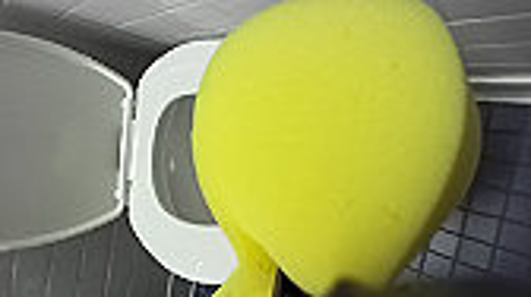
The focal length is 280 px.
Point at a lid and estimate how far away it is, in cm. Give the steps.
Position in the image: (64, 93)
Endpoints: (66, 48), (66, 235)
Size in pixels = 235 - 48 = 187 px
Actual size ≈ 34.8 cm
Distance = focal length × actual size / size in pixels = 280 × 34.8 / 187 = 52.1 cm
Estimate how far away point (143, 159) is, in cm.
54.3
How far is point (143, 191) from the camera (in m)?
0.531
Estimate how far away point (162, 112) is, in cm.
51.5
